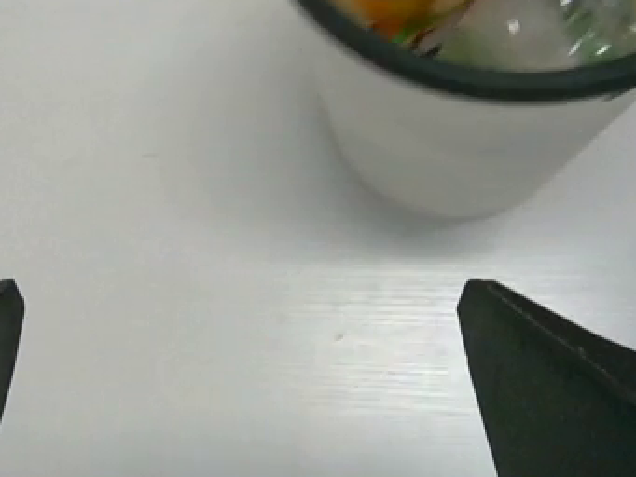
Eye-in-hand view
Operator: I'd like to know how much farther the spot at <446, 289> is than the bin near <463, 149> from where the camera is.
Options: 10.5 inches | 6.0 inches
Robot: 6.0 inches
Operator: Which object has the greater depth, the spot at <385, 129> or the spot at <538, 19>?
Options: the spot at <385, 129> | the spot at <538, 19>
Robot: the spot at <385, 129>
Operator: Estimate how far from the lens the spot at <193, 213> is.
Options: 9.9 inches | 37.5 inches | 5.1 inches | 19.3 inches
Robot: 19.3 inches
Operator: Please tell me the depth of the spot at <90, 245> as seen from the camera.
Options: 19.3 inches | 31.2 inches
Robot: 19.3 inches
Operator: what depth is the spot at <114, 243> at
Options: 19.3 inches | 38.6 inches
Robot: 19.3 inches
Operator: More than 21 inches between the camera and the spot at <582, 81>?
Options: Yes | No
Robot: No
